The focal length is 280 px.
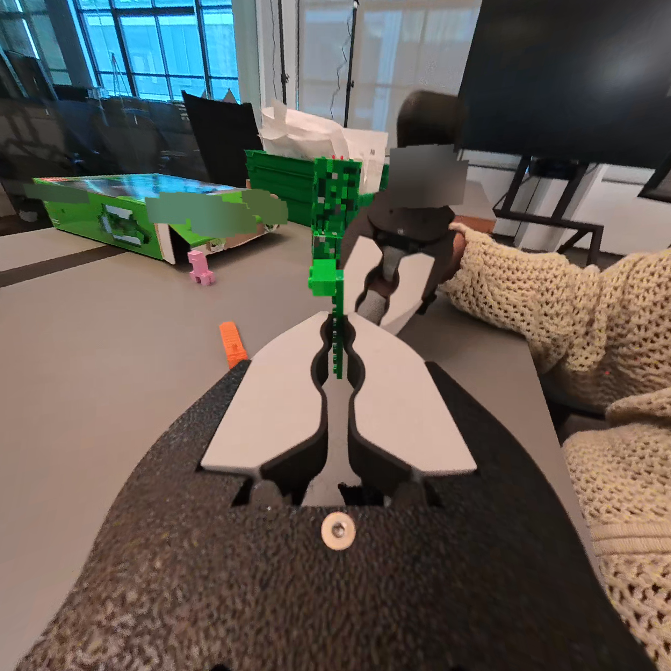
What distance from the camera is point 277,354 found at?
0.098 meters

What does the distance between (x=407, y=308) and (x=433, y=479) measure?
176 millimetres

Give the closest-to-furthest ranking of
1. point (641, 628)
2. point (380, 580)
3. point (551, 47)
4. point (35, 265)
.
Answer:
point (380, 580), point (641, 628), point (35, 265), point (551, 47)

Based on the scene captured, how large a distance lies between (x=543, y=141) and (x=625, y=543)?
9.293ft

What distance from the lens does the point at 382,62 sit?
323.9 centimetres

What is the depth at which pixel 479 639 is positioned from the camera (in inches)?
1.52

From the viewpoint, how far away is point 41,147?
260.9 centimetres

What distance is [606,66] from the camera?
181.9cm

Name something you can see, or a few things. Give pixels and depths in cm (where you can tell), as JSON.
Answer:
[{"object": "green set box", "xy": [108, 214], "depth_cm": 40.5}, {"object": "pink pig", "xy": [199, 266], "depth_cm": 34.9}, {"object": "thin green plate", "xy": [339, 337]}, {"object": "bright green brick", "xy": [323, 278], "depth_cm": 10.9}]

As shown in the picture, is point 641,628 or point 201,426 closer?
point 201,426

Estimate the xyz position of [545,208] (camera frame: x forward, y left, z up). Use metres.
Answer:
(3.003, -2.243, 1.352)

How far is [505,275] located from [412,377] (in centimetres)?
27.9

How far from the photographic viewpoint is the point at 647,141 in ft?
6.337

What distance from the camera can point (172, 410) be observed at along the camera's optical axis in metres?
0.200

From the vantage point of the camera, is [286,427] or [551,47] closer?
[286,427]

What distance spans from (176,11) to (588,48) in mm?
4692

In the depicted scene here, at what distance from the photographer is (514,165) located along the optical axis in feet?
10.569

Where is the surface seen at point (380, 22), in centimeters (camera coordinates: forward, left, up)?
(307.9, -48.7, 341.9)
